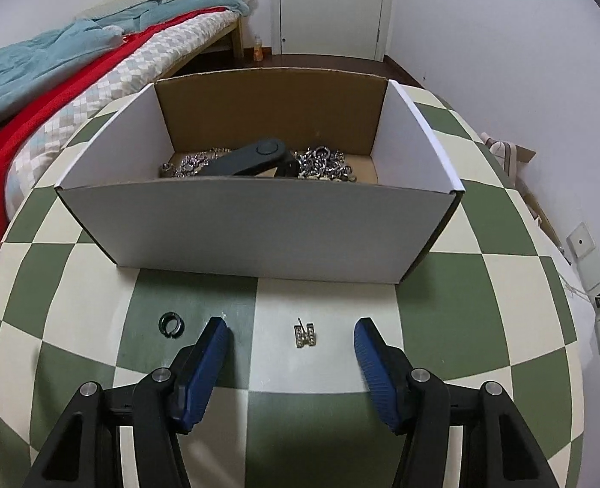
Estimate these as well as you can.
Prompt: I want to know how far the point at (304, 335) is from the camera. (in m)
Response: roughly 0.120 meters

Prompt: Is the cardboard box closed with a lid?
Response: No, the box is open at the top.

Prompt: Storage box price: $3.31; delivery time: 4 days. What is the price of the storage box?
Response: The storage box costs $3.31.

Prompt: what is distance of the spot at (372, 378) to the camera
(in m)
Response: roughly 0.082 meters

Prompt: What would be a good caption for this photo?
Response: A gripper reaches toward a small shiny piece on a green and cream checkered table, in front of an open box.

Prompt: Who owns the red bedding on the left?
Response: I can't tell from the photo who owns it.

